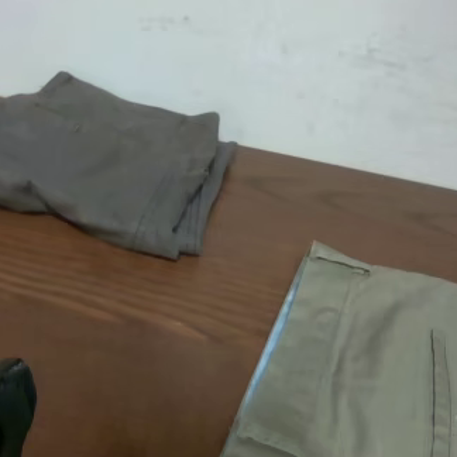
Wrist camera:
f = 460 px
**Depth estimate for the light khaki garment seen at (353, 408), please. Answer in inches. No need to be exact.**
Looks like 11in.

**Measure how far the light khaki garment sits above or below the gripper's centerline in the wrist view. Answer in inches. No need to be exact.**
That's 6in down, gripper frame.

